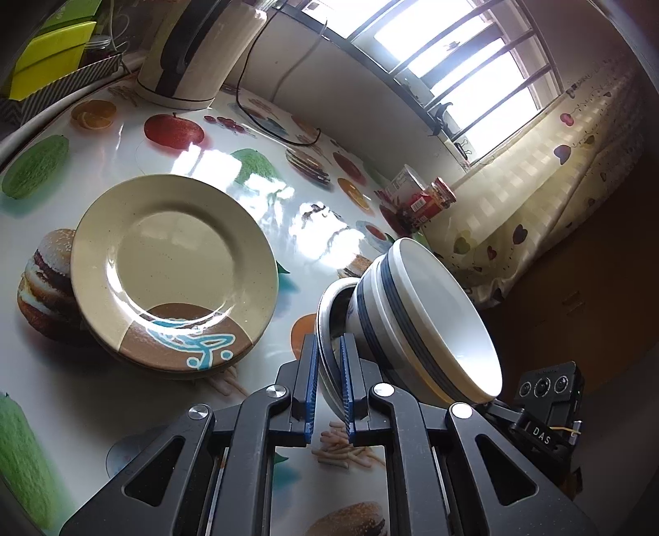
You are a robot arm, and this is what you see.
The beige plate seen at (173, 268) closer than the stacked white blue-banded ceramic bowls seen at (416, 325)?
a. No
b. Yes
a
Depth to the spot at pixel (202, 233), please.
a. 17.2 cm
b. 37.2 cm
a
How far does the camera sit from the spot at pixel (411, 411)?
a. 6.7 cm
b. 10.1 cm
a
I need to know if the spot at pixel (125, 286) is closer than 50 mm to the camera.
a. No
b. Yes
a
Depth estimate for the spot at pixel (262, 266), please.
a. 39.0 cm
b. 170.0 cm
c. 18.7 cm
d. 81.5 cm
c
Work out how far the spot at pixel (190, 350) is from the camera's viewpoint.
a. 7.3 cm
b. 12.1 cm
b
